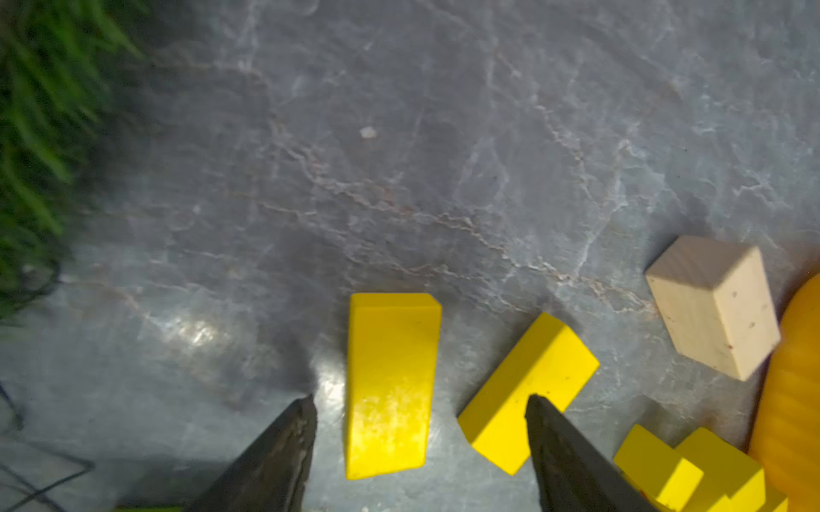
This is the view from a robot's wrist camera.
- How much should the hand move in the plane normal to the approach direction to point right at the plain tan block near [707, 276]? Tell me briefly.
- Go 128 mm to the right and 23 mm up.
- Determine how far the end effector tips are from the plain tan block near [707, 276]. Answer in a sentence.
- Measured from the fingertips, the plain tan block near [707, 276] is 137 mm away.
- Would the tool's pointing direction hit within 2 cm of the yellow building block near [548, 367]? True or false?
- false
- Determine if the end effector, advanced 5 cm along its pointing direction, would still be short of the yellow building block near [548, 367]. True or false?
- false
